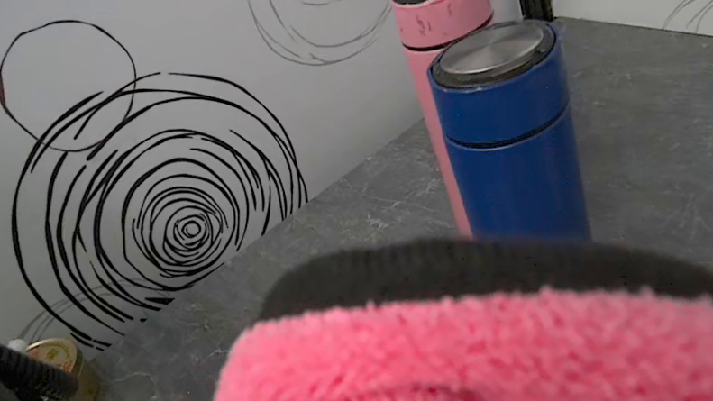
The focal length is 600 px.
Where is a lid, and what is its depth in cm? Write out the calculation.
Location: (499, 51)
Edges: (432, 74), (554, 33)
Size in pixels = sqrt((554 - 432)^2 + (74 - 33)^2) = 129 px
True size ≈ 5.9 cm
Distance = focal length * true size / size in pixels = 600 * 5.9 / 129 = 27.4 cm
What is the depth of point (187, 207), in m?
0.683
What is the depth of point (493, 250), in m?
0.061
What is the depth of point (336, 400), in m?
0.061
